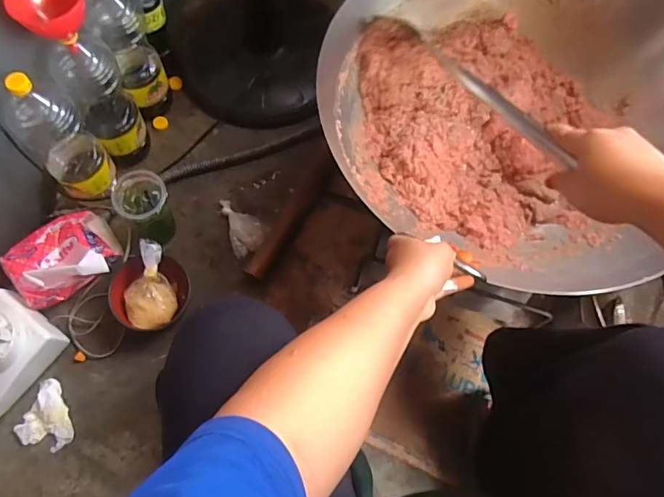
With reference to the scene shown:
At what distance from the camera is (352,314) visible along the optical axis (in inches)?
14.90

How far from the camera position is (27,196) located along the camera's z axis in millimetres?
830

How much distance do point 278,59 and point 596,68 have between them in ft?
2.023

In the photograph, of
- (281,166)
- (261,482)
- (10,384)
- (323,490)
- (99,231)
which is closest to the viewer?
(261,482)

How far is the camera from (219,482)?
226 mm

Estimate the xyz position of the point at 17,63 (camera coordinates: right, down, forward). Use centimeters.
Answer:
(-50.2, -29.3, 71.7)

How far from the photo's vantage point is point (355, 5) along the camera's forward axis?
759 mm

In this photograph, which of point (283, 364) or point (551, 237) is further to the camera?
point (551, 237)

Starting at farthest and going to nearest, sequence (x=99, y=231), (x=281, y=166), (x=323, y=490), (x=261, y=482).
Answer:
(x=281, y=166) → (x=99, y=231) → (x=323, y=490) → (x=261, y=482)

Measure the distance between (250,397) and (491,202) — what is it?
0.585 meters

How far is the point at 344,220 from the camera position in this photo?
0.927 meters

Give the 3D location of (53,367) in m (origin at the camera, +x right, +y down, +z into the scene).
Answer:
(-0.507, 0.218, 0.789)

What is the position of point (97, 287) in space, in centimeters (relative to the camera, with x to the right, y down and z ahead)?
(-45.5, 7.7, 85.8)

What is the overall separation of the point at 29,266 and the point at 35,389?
22.0 cm

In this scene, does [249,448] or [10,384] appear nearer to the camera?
[249,448]

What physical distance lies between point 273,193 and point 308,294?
0.224 m

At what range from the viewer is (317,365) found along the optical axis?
0.316 meters

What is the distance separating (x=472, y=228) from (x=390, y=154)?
175 millimetres

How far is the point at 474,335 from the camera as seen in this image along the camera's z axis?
34.64 inches

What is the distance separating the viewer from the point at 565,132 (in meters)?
0.481

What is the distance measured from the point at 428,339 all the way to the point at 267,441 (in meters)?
0.644

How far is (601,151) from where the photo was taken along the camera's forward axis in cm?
42.4
